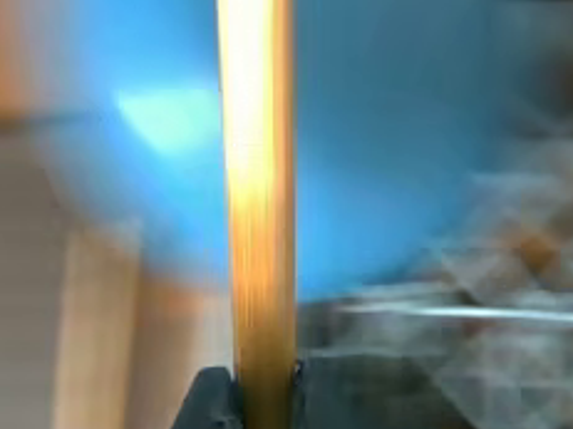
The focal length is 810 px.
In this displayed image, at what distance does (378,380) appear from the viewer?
35.2cm

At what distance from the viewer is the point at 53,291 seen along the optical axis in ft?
1.266

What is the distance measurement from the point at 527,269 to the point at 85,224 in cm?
20.5

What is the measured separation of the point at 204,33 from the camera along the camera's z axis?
9.22 inches

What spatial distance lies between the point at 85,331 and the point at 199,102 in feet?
0.602

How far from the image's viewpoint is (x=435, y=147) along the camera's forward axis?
0.283 meters

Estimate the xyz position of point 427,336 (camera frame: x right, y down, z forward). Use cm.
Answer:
(6.1, 5.1, 35.3)

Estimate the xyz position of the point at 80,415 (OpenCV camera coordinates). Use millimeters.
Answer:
(-93, 90, 373)

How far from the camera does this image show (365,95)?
0.867 feet

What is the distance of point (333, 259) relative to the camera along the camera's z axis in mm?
267

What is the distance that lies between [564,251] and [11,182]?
264 millimetres

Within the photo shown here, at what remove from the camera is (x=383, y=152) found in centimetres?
26.8

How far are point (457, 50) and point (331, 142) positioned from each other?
7.0cm

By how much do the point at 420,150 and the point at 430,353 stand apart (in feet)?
0.361

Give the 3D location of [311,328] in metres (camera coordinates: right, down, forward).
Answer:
(0.011, 0.049, 0.361)

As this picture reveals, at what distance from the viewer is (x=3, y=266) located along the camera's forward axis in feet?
1.285

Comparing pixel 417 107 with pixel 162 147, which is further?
pixel 417 107

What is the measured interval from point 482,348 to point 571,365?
3.7cm

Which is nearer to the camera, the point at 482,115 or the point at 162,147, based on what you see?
the point at 162,147

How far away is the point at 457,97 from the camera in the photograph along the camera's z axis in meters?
0.289
